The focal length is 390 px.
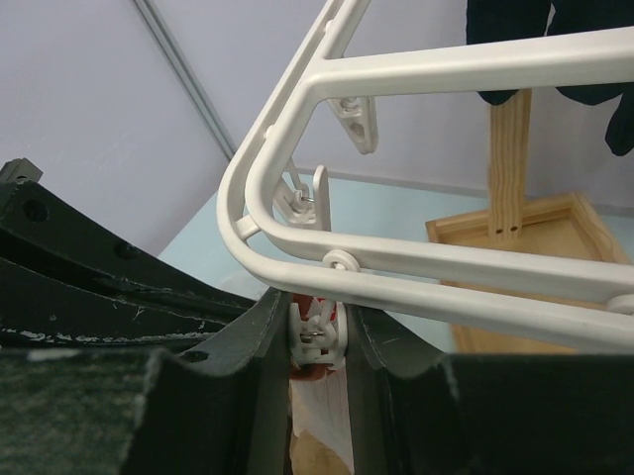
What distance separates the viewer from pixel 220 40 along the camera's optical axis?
0.784 m

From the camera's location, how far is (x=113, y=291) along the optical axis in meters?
0.147

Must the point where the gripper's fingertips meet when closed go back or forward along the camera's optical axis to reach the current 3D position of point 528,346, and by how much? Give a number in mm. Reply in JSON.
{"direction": "forward", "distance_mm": 359}

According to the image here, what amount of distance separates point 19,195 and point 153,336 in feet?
0.220

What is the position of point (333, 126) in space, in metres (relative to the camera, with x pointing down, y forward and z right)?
(-0.235, 0.802, 0.025)

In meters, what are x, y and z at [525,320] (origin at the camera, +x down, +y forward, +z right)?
(0.019, 0.091, 0.048)

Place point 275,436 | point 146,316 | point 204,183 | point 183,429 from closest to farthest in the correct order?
point 183,429
point 275,436
point 146,316
point 204,183

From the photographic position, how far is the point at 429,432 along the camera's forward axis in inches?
1.81

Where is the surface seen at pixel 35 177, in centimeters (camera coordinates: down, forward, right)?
(-2.5, 15.3, -11.4)

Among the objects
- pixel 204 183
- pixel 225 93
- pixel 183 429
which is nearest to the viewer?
pixel 183 429

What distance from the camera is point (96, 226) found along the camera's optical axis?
0.148 m

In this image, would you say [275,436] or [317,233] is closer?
[275,436]

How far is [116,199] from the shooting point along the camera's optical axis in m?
0.845

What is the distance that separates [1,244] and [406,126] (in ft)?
2.206

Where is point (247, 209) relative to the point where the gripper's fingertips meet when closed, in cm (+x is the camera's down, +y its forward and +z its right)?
(-2.8, -0.4, -2.7)

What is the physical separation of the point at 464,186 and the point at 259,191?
0.670 meters

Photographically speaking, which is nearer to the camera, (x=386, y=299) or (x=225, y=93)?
(x=386, y=299)

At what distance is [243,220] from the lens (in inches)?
5.64

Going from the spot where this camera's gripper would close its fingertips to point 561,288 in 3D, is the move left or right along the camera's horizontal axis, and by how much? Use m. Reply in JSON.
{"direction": "right", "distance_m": 0.059}

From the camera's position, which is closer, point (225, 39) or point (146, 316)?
point (146, 316)

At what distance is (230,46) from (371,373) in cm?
84.9

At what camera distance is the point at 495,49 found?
0.132 meters

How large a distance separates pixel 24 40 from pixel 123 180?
0.966 ft

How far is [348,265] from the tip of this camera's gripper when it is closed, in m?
0.036

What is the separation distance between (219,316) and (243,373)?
0.110 metres

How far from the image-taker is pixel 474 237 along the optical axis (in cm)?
64.5

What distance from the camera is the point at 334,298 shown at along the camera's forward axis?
0.386 feet
